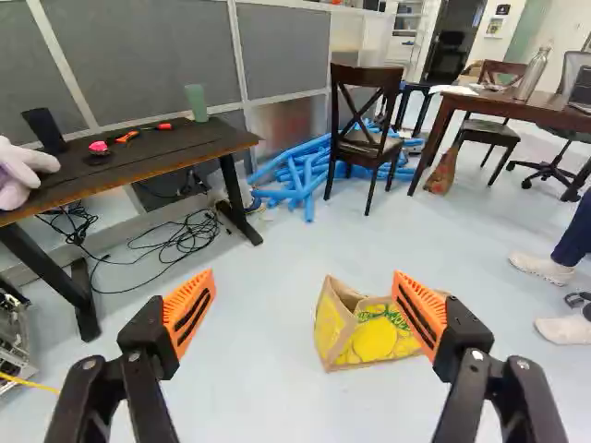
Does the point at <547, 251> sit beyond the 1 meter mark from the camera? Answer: yes
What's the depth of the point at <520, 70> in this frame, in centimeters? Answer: ~155.9 centimeters
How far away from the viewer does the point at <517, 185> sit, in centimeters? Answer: ~202.6 centimeters
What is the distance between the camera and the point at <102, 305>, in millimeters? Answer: ~1085 millimeters
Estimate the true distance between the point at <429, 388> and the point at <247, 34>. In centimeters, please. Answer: ~211.2 centimeters
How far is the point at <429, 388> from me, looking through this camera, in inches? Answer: ~33.1 inches
